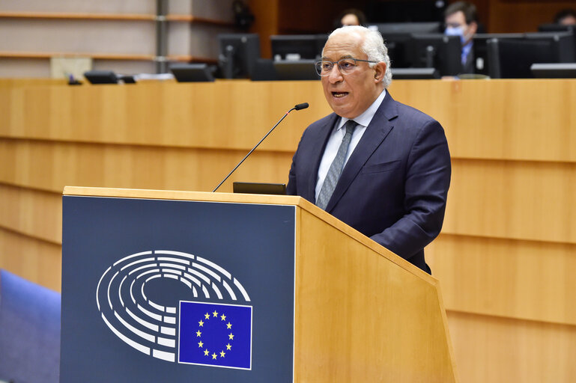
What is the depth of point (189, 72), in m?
9.398
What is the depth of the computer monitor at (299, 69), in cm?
806.2
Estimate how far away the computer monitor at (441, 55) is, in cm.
938.3
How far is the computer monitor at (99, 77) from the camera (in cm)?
1039.8
